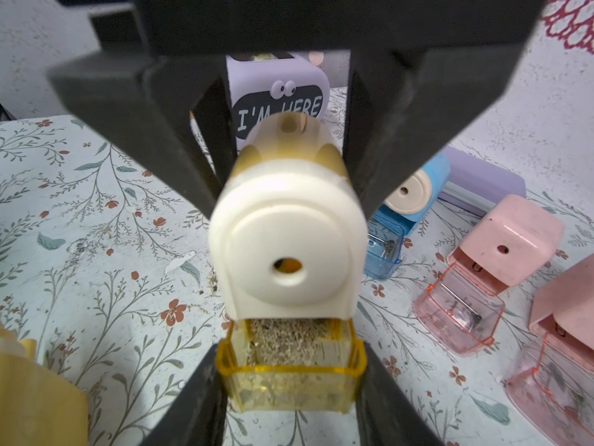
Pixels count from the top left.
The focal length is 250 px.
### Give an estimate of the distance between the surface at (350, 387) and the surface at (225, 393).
Somewhere around 4.3 centimeters.

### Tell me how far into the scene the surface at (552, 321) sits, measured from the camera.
Estimated at 22.6 centimeters.

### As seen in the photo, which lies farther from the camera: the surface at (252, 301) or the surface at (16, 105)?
I'd go with the surface at (16, 105).

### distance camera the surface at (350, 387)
Somewhere near 8.4 centimeters.

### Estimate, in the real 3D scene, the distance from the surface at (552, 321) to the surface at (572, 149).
They're about 36.2 centimeters apart.

